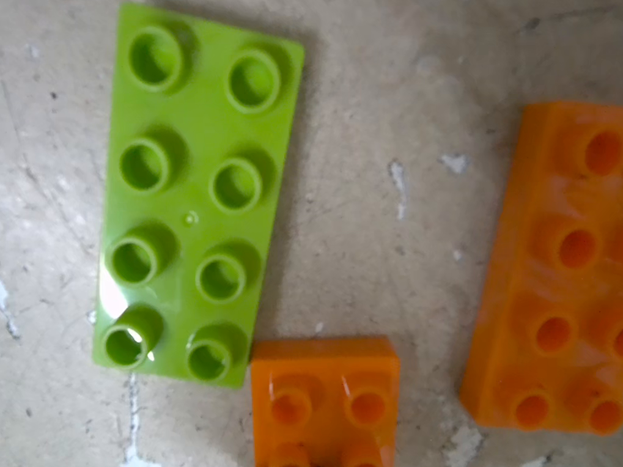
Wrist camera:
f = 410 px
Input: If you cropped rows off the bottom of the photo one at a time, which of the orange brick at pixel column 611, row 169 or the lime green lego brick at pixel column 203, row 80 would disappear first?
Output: the orange brick
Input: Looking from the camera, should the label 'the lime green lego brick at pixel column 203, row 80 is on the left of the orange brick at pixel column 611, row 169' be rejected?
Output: no
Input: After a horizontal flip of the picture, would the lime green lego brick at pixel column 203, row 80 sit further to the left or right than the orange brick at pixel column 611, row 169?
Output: right
